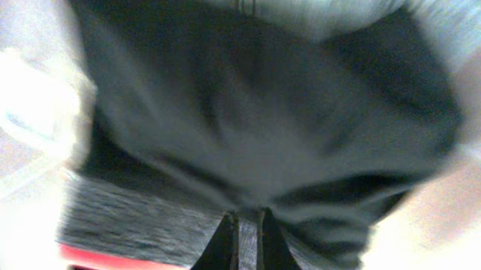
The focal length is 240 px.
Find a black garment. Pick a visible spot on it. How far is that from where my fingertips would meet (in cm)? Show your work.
Where the fingertips would meet: pixel (237, 223), depth ≈ 9.5 cm
Black garment: pixel (297, 127), depth ≈ 16.5 cm
Forward = object depth − fingertip depth = 16.5 − 9.5 = 7.0 cm
Right of the fingertips ≈ 4.0 cm
Down from the fingertips ≈ -4.0 cm
Total distance = √(forward² + right² + down²) = √(7.0² + 4.0² + (-4.0)²) = 9.0 cm
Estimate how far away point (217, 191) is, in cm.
17.7
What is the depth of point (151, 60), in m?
0.169
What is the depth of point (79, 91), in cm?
22.6
